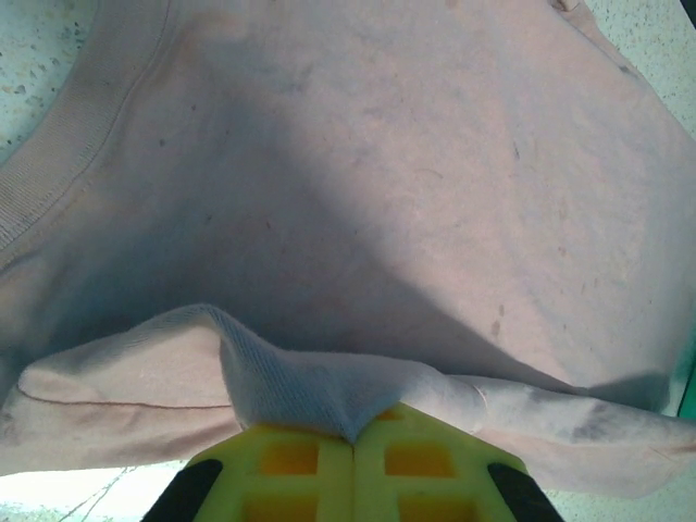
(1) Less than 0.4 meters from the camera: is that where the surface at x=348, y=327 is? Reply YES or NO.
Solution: YES.
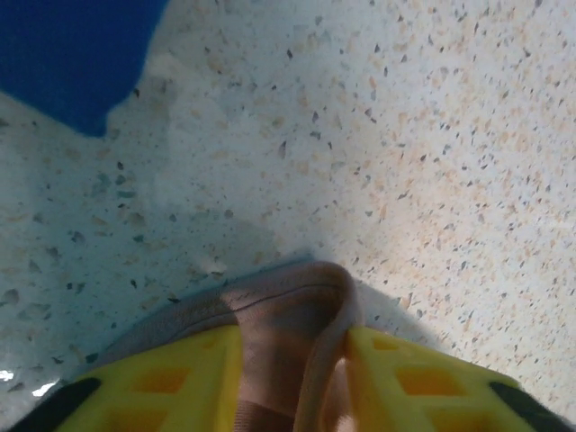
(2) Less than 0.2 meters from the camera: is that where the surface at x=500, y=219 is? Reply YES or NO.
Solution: YES.
